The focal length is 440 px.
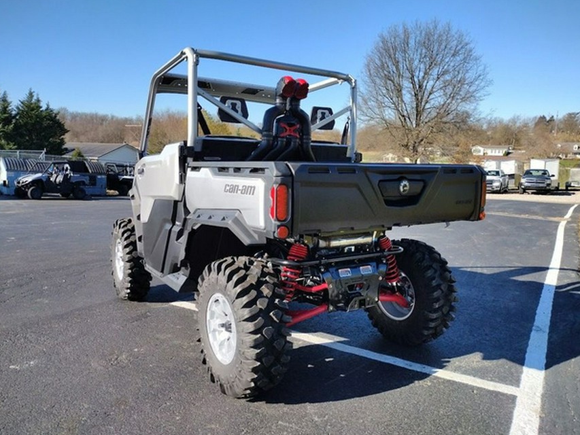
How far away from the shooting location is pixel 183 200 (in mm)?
4037

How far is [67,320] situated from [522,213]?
18074 mm

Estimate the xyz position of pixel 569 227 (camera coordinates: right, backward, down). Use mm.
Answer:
(8897, -14142, 312)

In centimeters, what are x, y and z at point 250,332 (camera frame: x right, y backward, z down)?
(-27, -308, 80)

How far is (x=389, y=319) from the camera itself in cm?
443

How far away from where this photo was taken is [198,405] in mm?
3187

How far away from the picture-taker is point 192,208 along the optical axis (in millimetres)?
3872

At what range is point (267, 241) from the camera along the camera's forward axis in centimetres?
349

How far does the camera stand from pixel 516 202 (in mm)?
24475

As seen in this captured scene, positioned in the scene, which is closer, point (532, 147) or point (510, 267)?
point (510, 267)

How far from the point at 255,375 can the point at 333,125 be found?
3.05 metres

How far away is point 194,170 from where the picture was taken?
12.7 feet

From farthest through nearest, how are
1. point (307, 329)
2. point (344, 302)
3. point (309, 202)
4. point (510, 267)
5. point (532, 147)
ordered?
point (532, 147) > point (510, 267) > point (307, 329) > point (344, 302) > point (309, 202)

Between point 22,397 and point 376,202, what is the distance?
2957mm

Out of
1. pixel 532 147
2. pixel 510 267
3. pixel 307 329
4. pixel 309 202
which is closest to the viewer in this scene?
pixel 309 202

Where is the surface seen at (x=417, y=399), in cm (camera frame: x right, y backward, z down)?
(95, -332, 136)

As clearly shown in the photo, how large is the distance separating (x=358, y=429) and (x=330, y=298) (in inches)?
37.2

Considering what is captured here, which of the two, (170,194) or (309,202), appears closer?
(309,202)

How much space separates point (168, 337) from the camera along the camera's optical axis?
447 centimetres

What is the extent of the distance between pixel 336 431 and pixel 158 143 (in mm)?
3558

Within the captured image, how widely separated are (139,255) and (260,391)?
2.71m

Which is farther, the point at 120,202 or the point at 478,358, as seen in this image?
the point at 120,202

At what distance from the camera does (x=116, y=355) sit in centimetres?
401
